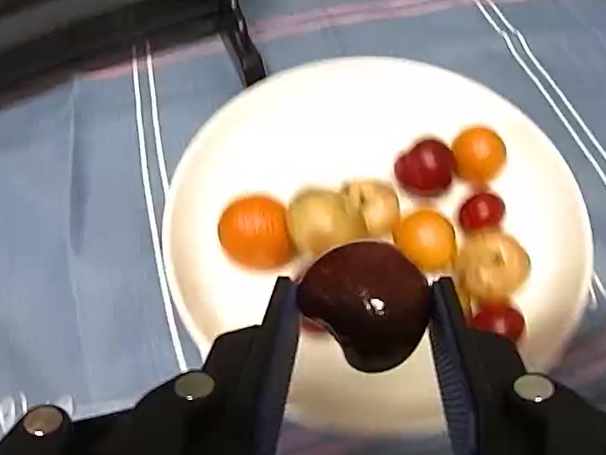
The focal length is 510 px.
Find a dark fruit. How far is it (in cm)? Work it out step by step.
Pixel: (363, 290)
Opposite edges: (323, 254), (415, 348)
Apparent span = sqrt((415 - 323)**2 + (348 - 254)**2) = 132 px
Real span ~ 3.1 cm
Distance = focal length * real span / apparent span = 510 * 3.1 / 132 = 12.0 cm
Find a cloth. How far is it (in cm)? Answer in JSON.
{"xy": [21, 290], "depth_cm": 26.8}
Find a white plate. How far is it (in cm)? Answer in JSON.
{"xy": [331, 121], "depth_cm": 35.7}
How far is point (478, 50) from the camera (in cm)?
41.4
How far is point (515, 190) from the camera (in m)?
0.334
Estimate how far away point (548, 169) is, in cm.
32.5
